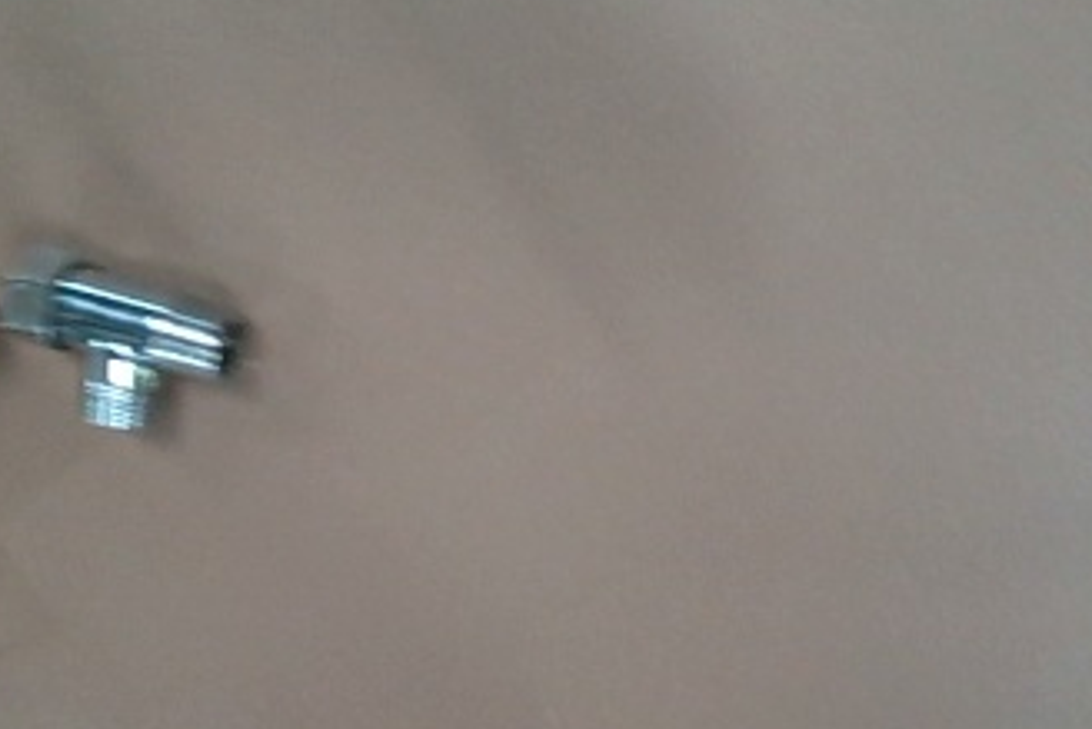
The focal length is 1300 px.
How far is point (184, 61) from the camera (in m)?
0.314
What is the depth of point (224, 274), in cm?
32.9
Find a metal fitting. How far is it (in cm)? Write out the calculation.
Pixel: (138, 331)
Edge pixels: (5, 312), (201, 379)
Span in pixels = sqrt((201 - 5)**2 + (379 - 312)**2) = 207 px
Physical span ~ 5.4 cm
Depth = focal length * physical span / span in pixels = 1300 * 5.4 / 207 = 33.9 cm
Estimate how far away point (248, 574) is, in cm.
35.5
